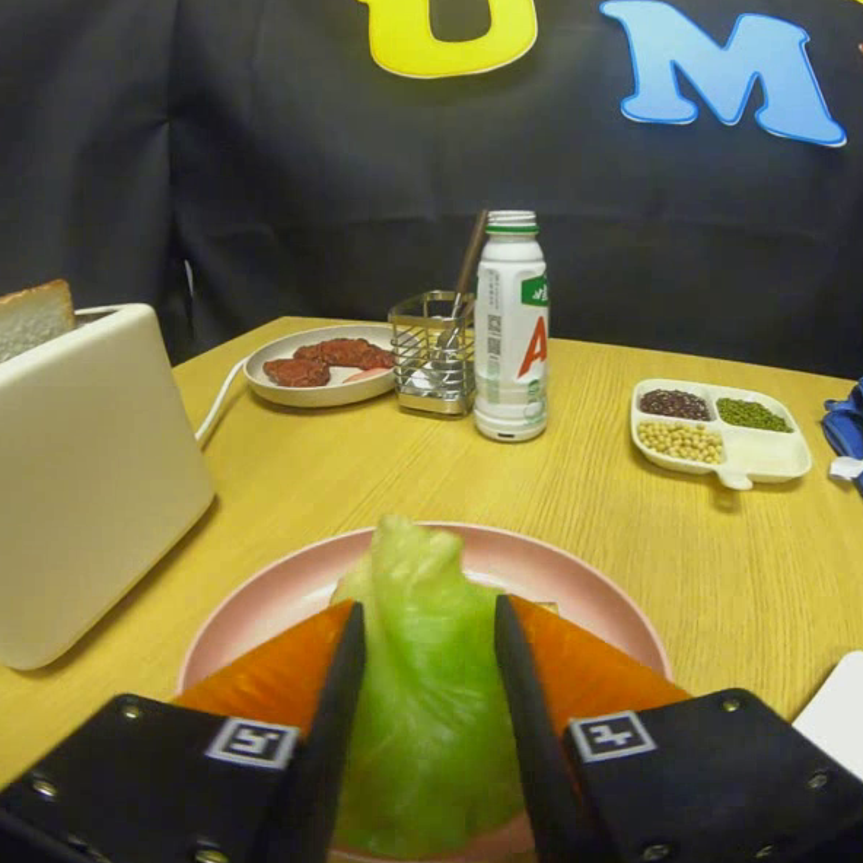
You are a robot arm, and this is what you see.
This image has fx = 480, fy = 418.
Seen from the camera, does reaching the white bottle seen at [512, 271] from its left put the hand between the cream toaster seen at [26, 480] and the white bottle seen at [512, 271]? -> yes
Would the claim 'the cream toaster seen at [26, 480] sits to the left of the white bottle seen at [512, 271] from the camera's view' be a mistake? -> no
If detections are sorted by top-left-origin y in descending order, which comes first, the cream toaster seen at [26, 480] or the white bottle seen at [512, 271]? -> the cream toaster
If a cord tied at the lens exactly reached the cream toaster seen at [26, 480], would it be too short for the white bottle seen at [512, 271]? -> yes
